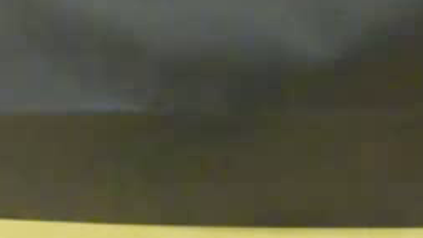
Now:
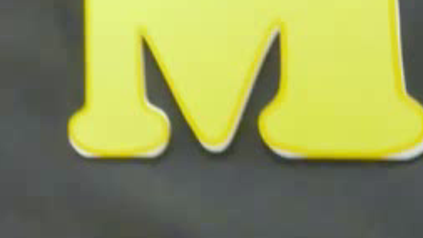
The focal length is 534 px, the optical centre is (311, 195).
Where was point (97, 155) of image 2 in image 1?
out of view
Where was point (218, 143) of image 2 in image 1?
out of view
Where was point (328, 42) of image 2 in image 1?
out of view
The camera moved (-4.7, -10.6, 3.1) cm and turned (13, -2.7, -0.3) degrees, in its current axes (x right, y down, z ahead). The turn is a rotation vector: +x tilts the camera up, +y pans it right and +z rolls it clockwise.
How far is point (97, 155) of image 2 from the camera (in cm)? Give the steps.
Match in image 1: out of view, so can't triangulate
Estimated depth: about 49.2 cm
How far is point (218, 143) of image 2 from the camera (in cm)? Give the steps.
Match in image 1: out of view, so can't triangulate
Estimated depth: about 47.3 cm
